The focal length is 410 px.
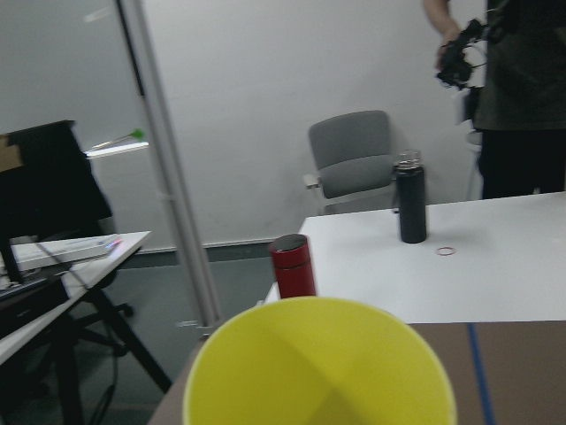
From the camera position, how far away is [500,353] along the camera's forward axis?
49.4 cm

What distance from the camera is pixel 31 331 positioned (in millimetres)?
945

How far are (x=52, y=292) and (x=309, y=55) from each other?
1555 mm

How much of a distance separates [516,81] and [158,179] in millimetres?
950

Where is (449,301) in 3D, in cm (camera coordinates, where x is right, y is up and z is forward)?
(30.4, -15.9, 75.0)

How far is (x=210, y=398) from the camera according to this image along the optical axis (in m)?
0.128

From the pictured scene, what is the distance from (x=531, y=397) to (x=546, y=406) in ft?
0.051

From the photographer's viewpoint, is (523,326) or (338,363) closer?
(338,363)

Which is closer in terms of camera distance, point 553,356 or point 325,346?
point 325,346

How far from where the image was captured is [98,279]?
114.5cm

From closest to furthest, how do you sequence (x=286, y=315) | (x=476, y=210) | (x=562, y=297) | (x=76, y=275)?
(x=286, y=315), (x=562, y=297), (x=476, y=210), (x=76, y=275)

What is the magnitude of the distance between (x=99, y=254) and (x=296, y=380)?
1237mm

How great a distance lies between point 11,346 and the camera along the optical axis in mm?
892

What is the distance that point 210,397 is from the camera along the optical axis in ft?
0.421

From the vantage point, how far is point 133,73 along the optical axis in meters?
0.711

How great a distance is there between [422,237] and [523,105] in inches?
19.22

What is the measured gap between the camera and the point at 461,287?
30.83 inches

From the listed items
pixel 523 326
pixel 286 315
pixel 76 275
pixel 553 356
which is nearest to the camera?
pixel 286 315

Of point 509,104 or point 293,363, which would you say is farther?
point 509,104

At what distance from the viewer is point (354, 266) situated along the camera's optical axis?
0.929 m

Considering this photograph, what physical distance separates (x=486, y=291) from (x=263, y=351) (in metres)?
0.722

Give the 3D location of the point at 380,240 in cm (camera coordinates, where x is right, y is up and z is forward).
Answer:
(24.3, -6.5, 102.2)

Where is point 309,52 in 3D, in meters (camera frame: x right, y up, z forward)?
(0.131, 0.787, 2.003)
